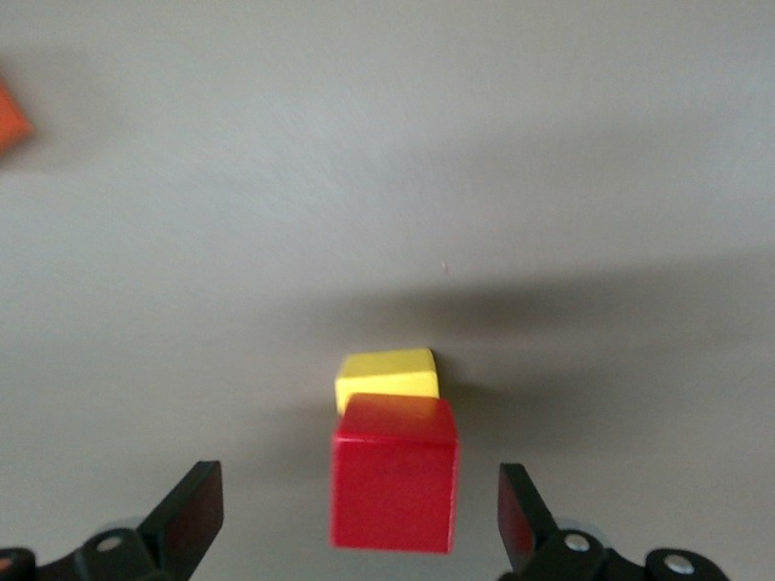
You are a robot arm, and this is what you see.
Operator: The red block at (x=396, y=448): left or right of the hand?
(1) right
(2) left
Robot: 1
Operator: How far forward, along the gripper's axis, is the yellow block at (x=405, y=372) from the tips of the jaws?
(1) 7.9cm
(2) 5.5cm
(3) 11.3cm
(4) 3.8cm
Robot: 1
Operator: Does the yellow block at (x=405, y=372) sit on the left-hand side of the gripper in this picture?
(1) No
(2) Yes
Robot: 1
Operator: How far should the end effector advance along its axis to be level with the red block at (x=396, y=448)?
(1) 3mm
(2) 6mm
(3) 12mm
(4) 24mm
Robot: 4
